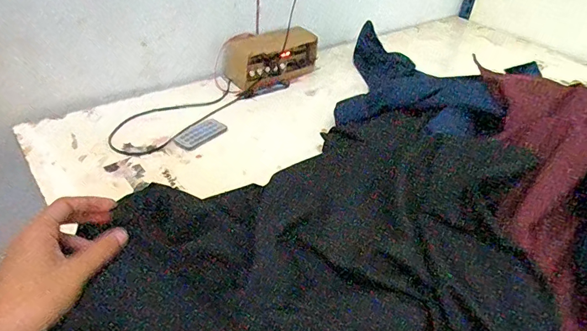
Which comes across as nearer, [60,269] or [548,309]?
[60,269]

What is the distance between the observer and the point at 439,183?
1.578 feet

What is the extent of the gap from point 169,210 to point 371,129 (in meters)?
0.302

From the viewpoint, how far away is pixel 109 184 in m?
0.551

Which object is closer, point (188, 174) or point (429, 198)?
point (429, 198)

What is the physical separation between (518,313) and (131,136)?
553mm

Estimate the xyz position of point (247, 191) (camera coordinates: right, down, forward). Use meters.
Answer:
(-0.058, 0.033, 0.513)

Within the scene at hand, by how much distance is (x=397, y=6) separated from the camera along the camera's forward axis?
103.9 cm

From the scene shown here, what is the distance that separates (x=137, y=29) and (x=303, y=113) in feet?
1.040

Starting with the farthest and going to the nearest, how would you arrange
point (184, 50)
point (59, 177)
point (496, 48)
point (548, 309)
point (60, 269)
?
point (496, 48) > point (184, 50) > point (59, 177) > point (548, 309) > point (60, 269)

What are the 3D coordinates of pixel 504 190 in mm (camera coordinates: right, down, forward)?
(234, 27, 451)

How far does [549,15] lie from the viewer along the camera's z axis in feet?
3.725

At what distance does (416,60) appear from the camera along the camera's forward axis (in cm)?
102.4

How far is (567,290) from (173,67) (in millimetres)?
679

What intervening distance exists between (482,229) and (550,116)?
192 mm

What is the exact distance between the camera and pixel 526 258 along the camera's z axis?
406 millimetres

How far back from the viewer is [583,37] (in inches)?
44.26

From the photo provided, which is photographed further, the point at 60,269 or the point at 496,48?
the point at 496,48

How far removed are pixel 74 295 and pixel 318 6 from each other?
751 millimetres

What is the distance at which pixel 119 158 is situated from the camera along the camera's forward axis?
0.598 metres

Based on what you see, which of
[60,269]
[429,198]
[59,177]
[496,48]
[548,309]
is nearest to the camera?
[60,269]

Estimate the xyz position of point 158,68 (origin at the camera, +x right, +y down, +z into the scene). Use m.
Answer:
(-0.247, -0.178, 0.750)

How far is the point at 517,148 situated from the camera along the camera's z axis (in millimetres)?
476
